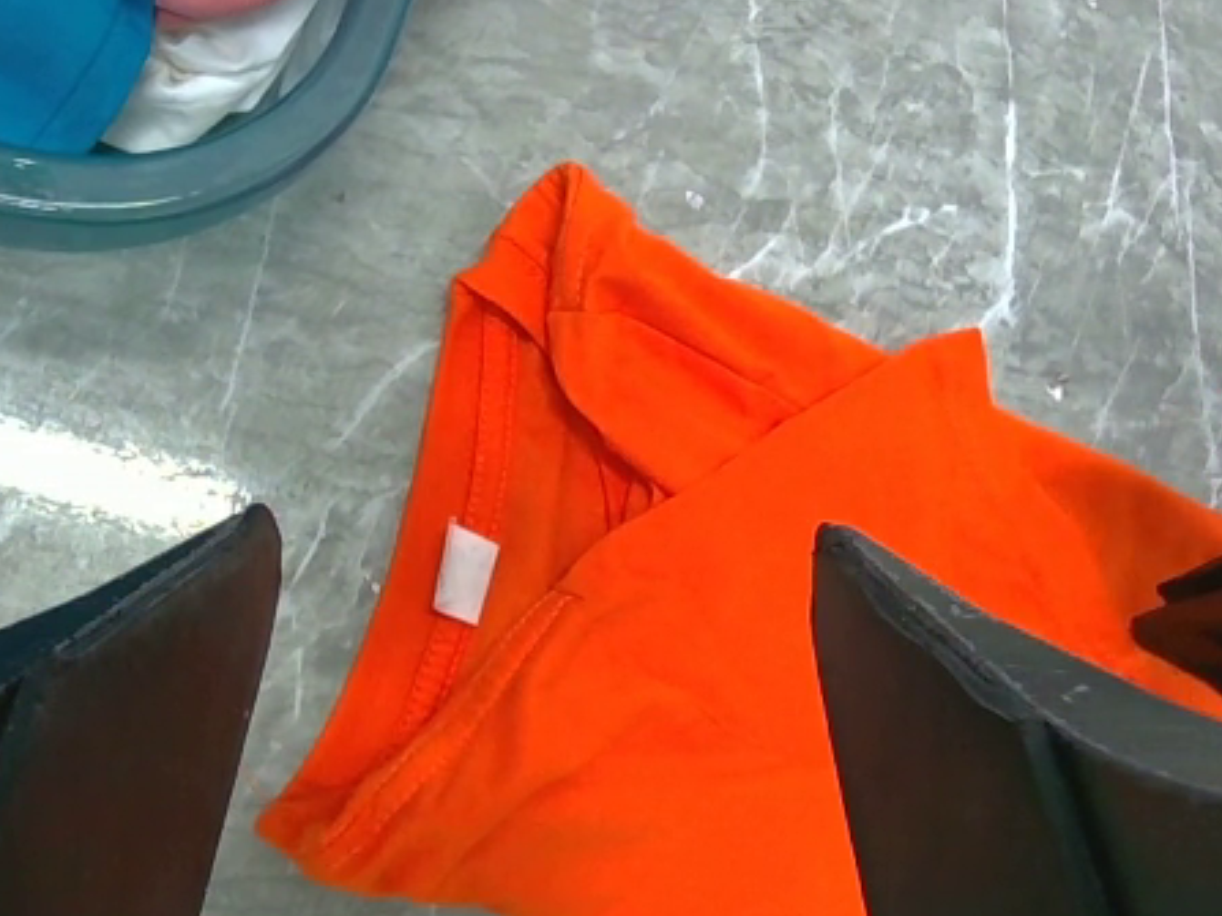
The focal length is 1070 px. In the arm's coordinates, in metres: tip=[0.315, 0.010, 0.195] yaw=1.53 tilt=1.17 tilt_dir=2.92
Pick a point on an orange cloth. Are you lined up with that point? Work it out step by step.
Orange cloth: at (597, 766)
Spot straight below the gripper: (319, 616)
Gap right in the image: about 0.082 m
Gap up in the image: about -0.042 m
Image right, in the arm's axes = (cos(yaw), sin(yaw)) = (cos(1.53), sin(1.53)) = (0.041, 0.999)
Image up, in the arm's axes = (-sin(yaw), cos(yaw)) = (-0.999, 0.041)
Move = gap right * image right + gap up * image up = 0.082 * (0.041, 0.999) + (-0.042) * (-0.999, 0.041) = (0.045, 0.080) m
New position = tip + move = (0.315, 0.010) + (0.045, 0.080) = (0.360, 0.090) m
Length of the move = sqrt(0.045^2 + 0.080^2) = 0.092 m
Lined up (within 0.02 m)? 0.092 >= 0.02, so no
